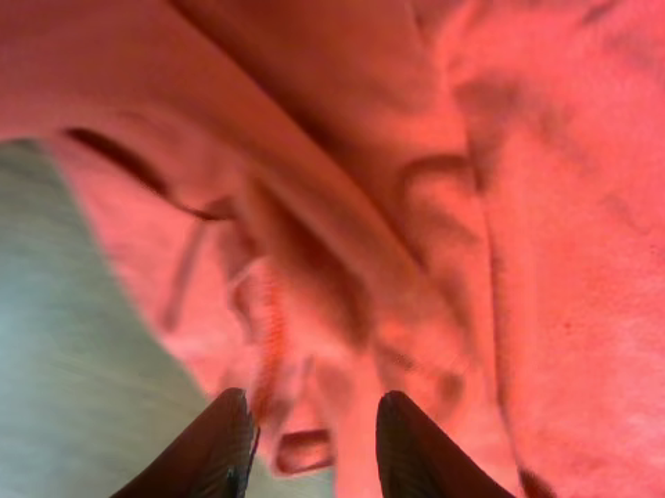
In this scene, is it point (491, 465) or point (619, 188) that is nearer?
point (619, 188)

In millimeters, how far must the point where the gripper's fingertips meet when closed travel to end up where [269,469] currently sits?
81

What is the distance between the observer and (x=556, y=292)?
0.500ft

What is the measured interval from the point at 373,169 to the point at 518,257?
56 mm

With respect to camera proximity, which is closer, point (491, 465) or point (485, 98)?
point (485, 98)

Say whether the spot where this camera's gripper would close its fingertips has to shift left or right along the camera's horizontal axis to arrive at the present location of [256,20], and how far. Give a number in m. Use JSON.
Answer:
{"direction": "left", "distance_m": 0.018}

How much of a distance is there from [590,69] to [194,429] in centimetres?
14.3

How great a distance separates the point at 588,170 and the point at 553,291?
40 millimetres

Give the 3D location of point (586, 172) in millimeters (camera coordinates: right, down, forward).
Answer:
(79, -24, 142)

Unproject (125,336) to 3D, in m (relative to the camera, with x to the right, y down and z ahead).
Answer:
(-0.078, 0.033, 0.166)

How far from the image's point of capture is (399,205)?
147mm

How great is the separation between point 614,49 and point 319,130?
89 millimetres

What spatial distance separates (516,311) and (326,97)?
0.311 feet

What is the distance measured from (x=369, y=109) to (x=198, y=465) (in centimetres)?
11.1

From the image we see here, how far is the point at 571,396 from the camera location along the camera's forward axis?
16.1 cm

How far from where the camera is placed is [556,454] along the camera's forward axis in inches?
6.59

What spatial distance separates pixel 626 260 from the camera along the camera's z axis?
0.148m

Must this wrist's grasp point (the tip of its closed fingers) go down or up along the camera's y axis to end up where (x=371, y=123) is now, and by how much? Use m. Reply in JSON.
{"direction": "up", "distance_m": 0.074}

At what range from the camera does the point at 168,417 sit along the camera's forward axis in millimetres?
173

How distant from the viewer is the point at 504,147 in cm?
14.2

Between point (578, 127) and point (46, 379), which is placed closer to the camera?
point (578, 127)

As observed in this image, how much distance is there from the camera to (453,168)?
5.65 inches

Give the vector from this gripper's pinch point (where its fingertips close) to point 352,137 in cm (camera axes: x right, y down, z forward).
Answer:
(1.1, -7.0, 4.7)

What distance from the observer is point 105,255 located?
150mm

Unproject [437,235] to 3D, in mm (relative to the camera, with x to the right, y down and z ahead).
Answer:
(34, -4, 149)
